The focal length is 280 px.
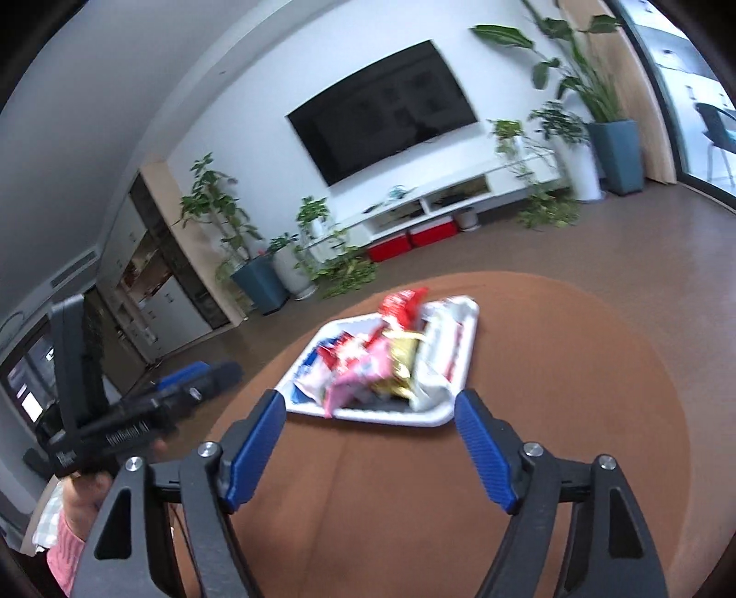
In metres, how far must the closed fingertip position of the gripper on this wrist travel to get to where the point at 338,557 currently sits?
0.18

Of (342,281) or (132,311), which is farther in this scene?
(132,311)

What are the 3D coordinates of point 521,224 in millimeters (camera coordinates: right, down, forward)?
(1088, -668, 1708)

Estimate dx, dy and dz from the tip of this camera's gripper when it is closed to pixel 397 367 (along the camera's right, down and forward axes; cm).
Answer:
(3.0, 1.8, 17.9)

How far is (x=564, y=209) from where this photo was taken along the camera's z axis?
1.45m

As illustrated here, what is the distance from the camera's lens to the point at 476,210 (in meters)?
2.20

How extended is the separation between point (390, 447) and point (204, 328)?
368.6 centimetres

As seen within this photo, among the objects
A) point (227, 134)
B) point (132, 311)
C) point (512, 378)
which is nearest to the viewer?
point (512, 378)

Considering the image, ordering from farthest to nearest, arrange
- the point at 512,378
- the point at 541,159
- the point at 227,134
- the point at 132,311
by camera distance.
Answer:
the point at 132,311
the point at 227,134
the point at 541,159
the point at 512,378

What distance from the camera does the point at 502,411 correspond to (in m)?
0.24

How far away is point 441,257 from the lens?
1870 millimetres

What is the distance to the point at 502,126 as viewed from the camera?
4.658 ft

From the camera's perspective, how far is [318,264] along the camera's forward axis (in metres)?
2.43

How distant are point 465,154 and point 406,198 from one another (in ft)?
2.04

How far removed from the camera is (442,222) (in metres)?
2.04

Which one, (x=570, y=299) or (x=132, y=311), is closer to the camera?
(x=570, y=299)

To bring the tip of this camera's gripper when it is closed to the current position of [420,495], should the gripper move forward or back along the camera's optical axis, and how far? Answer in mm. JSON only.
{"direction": "forward", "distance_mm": 79}

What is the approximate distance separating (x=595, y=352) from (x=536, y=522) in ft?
0.88

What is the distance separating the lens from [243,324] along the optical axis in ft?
9.64

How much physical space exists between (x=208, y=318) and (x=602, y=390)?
3.71 metres

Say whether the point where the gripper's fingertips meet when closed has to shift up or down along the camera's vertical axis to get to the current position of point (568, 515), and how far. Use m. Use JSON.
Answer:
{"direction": "down", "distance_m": 0.103}

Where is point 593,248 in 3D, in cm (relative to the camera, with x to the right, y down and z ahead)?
(120.0, -37.4, 111.0)

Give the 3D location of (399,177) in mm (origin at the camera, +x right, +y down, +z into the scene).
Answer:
(247, -1149, 2085)

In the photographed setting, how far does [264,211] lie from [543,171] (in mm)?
2407

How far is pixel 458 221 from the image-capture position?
2023mm

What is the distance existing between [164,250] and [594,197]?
4332 mm

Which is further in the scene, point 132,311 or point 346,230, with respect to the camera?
point 132,311
